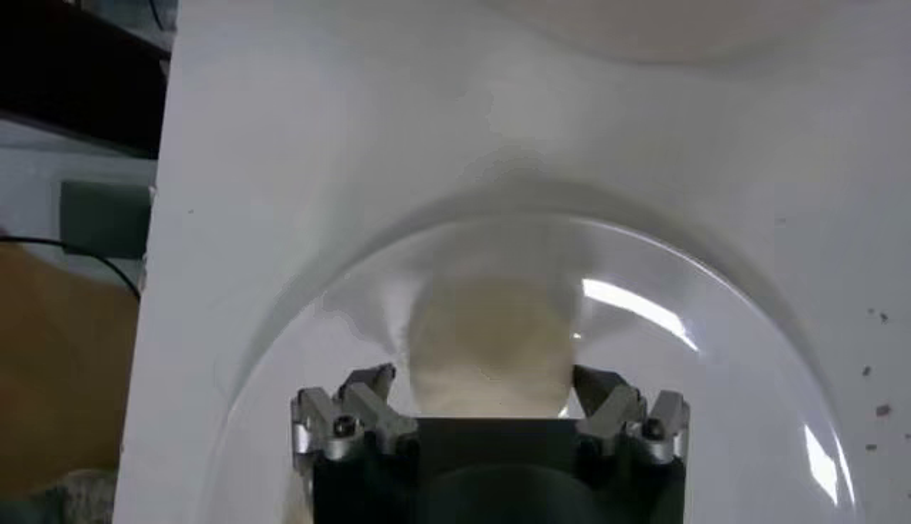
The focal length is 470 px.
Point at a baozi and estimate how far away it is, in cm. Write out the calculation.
Location: (491, 335)
Edge pixels: (406, 345), (574, 345)
Size in the image = 574 - 406 = 168 px
Real size ~ 8.5 cm
Distance from the camera = focal length * real size / size in the image = 470 * 8.5 / 168 = 23.8 cm
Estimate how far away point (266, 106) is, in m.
0.25
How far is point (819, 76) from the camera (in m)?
0.25
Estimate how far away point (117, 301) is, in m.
0.95
